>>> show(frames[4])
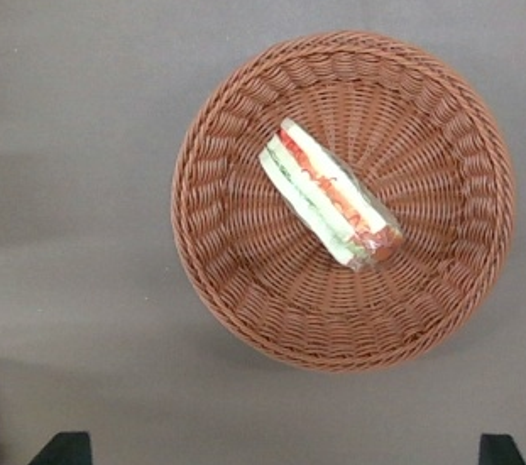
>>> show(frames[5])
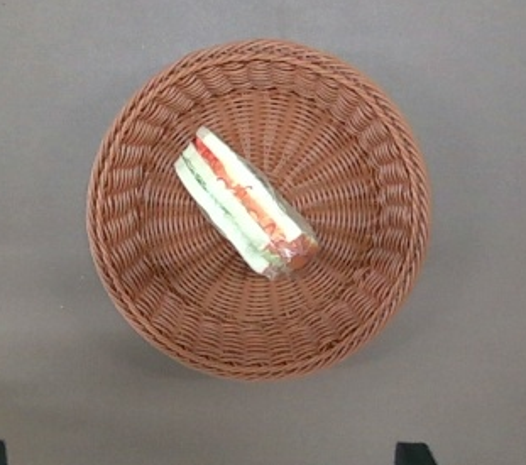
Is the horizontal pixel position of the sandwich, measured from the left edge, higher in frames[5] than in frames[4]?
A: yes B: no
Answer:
B
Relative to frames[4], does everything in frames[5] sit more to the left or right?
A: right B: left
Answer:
B
